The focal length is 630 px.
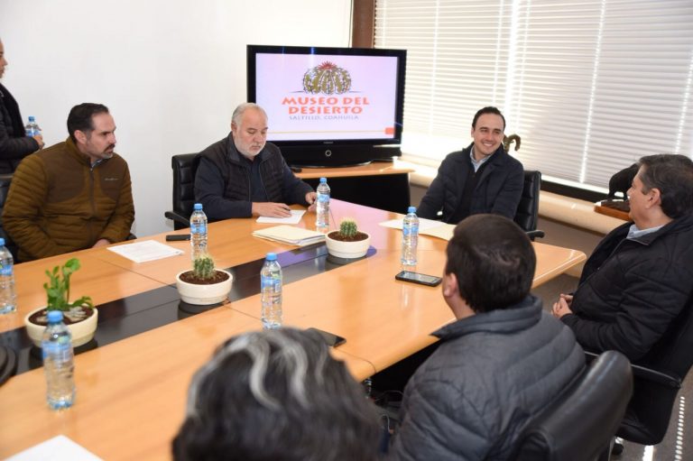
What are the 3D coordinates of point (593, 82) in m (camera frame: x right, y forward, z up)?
(1.72, 4.43, 1.03)

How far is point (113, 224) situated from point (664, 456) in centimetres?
287

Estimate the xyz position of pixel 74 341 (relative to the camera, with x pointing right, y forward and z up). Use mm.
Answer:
(-785, 1831, -320)

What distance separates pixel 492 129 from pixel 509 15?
1.62 metres

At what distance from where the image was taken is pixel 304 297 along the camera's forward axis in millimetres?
2305

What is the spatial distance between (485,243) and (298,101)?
3509 mm

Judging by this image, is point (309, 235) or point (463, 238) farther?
point (309, 235)

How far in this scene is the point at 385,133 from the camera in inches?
202

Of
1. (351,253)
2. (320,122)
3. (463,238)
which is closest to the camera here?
(463,238)

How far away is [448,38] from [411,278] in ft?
11.2

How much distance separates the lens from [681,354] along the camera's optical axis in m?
2.06

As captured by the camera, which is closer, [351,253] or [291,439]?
[291,439]

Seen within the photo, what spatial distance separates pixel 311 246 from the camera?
292 cm

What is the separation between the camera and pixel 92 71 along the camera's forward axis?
4324mm

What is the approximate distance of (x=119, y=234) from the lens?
336 cm

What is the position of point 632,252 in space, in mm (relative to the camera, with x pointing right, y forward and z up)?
(996, 2207, -75)

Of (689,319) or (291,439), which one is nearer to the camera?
(291,439)

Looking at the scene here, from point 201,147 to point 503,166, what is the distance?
2.49 metres

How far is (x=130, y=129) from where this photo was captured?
15.1ft

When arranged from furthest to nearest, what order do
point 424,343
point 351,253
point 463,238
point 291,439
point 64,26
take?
point 64,26 > point 351,253 > point 424,343 > point 463,238 > point 291,439

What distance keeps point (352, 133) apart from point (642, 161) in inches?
115

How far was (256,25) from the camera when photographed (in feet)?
16.9

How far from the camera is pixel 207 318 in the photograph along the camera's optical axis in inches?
82.5
